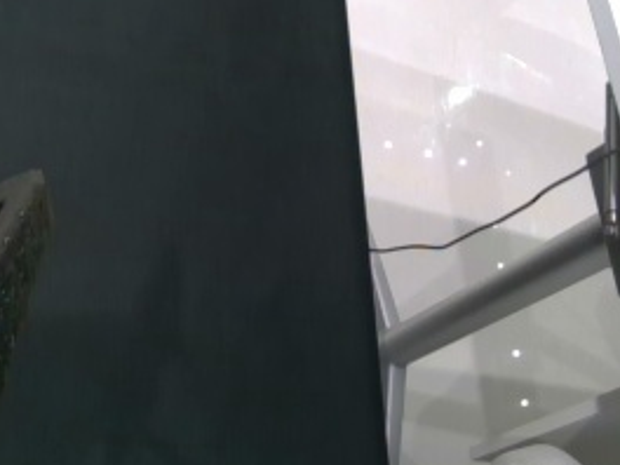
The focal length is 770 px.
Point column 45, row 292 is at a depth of 0.366 m.
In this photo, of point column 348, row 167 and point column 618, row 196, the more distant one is point column 618, row 196.
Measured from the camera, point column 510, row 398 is 1.535 m away.
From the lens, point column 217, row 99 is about 0.468 m away.
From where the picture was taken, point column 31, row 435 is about 0.336 m away.
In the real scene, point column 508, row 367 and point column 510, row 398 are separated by 0.067 m, point to point.
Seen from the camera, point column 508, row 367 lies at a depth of 1.574 m.
